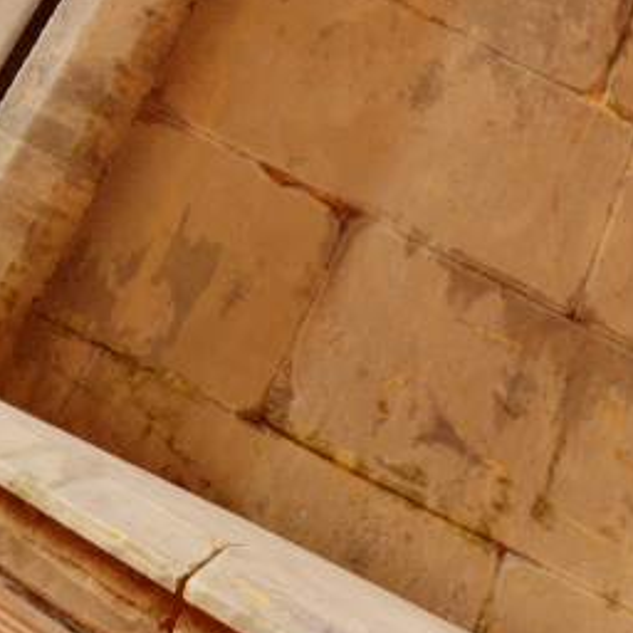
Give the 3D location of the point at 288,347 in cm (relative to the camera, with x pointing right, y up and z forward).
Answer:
(-9, -7, 234)

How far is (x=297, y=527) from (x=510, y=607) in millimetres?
636

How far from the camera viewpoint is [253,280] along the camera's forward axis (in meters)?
2.32

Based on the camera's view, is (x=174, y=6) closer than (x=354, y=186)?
Yes

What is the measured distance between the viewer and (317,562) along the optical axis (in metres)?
2.18

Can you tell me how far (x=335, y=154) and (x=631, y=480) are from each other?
128cm

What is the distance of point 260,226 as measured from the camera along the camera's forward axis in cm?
234

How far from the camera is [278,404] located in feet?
7.63

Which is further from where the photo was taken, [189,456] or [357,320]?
[357,320]

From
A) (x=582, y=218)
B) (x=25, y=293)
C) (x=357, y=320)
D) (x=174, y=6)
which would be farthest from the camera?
(x=582, y=218)

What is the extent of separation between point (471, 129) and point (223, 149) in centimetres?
79

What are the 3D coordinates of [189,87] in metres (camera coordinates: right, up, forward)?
(-0.39, 0.70, 2.30)

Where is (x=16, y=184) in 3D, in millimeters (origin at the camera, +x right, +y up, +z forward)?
(-815, 357, 2021)

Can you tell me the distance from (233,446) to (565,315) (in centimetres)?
108

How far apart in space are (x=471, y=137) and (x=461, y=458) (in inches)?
38.0

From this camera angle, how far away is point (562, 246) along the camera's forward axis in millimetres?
2593

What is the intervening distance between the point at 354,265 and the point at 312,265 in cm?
13

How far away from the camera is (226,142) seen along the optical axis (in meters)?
2.32

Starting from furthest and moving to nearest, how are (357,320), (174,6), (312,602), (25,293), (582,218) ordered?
(582,218), (357,320), (174,6), (25,293), (312,602)

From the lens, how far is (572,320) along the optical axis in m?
2.59

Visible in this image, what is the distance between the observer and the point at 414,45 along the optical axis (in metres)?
2.50

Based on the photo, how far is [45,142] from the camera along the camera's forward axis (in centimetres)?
205

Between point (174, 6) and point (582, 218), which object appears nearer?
point (174, 6)
